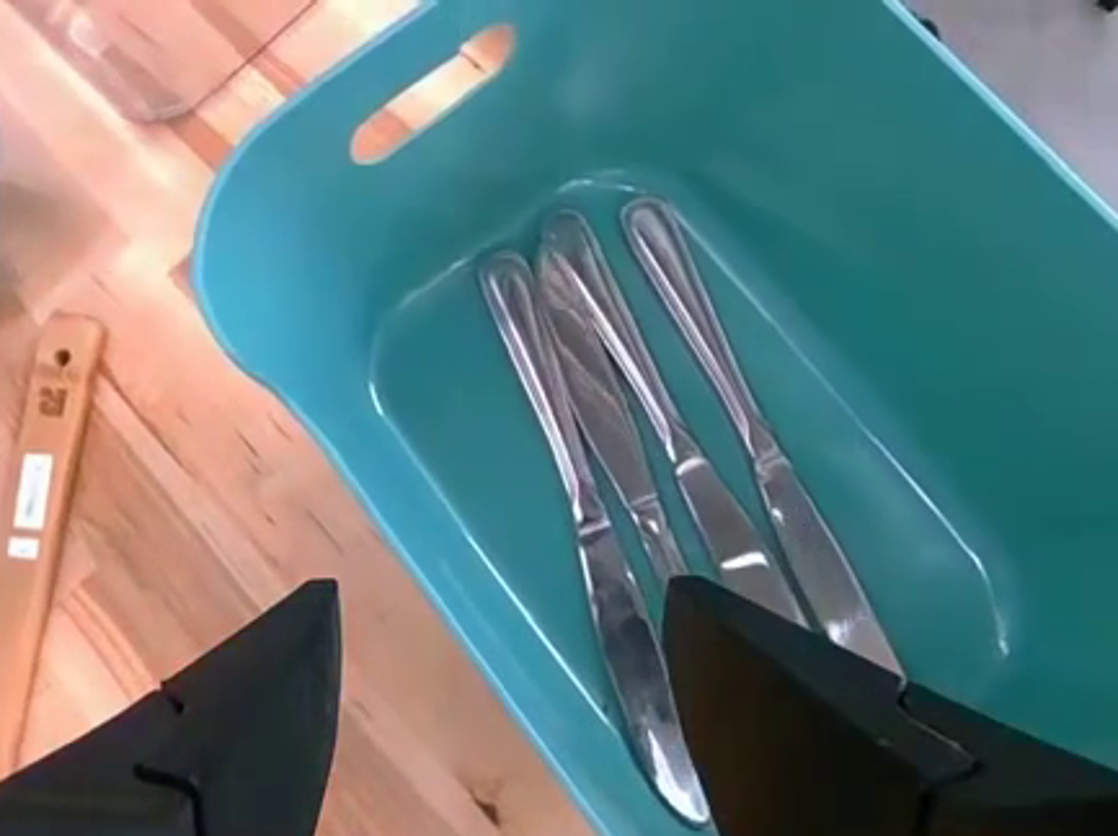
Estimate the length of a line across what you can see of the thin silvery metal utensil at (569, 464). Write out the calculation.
Actual size ~ 21.9 cm
Endpoints: (501, 253), (686, 823)
Apparent size = sqrt((686 - 501)**2 + (823 - 253)**2) = 599 px
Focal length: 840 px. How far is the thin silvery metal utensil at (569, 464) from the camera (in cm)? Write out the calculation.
Depth = focal length * actual size / apparent size = 840 * 21.9 / 599 = 30.7 cm
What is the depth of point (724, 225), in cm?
31.6
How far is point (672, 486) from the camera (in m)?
0.307
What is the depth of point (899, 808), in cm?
6.1
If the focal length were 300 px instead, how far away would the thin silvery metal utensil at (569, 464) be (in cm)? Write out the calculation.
Depth = focal length * actual size / apparent size = 300 * 21.9 / 599 = 11.0 cm
